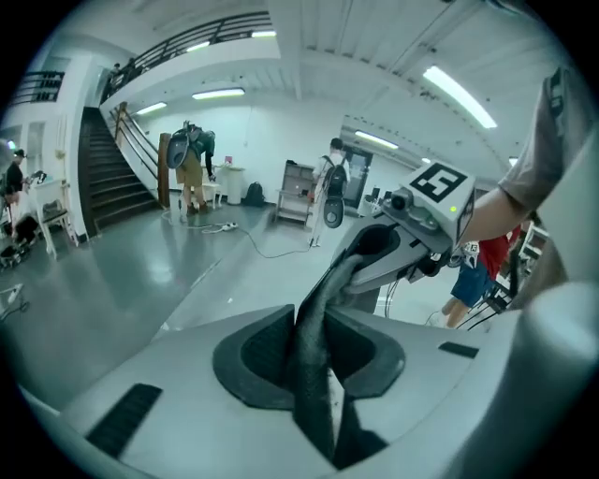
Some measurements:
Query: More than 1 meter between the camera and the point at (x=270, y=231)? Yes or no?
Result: yes
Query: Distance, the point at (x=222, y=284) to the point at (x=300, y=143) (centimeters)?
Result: 287.3 centimeters
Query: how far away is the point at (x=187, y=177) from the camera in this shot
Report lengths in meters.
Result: 1.542 meters
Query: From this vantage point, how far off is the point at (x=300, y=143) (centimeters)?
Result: 259.4 centimeters
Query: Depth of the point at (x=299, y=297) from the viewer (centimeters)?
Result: 132.9 centimeters
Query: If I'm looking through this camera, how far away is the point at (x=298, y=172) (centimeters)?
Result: 275.7 centimeters
